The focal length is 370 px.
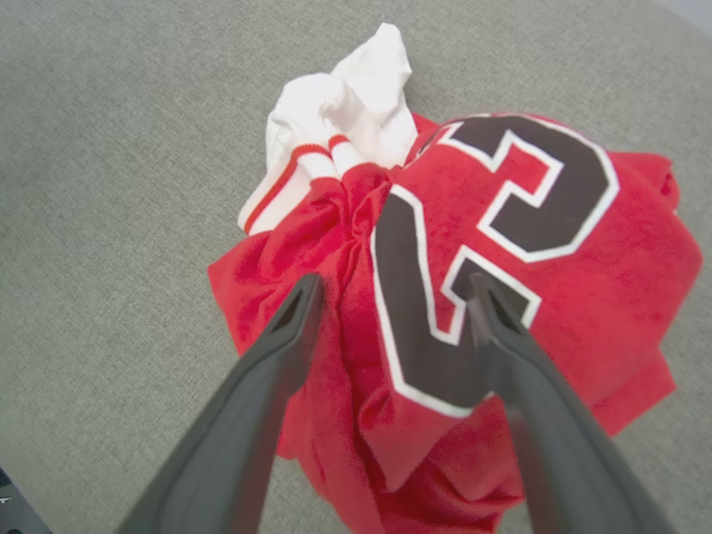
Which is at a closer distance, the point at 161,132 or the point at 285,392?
the point at 285,392

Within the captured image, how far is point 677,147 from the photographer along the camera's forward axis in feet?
0.609

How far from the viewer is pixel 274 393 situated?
7.6cm

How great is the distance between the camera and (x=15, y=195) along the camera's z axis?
21.3 cm

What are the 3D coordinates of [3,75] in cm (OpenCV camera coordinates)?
(-22.2, -12.1, 23.3)

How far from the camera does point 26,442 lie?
0.184 meters

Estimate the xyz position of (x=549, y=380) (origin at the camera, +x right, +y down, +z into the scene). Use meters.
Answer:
(0.038, 0.022, 0.068)

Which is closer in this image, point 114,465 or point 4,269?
point 114,465

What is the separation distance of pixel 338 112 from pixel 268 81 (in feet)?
0.295

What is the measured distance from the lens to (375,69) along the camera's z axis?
0.581ft

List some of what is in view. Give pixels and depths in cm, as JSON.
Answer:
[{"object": "numeral", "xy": [510, 193], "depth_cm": 10.0}]

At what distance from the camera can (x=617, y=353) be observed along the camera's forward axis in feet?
0.302

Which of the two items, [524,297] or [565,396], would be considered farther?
[524,297]

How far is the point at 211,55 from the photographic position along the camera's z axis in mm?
219

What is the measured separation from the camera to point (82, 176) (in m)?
0.207

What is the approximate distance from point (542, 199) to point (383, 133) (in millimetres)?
90

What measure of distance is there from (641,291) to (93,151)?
0.869 ft

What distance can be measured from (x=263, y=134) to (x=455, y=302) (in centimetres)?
15.2
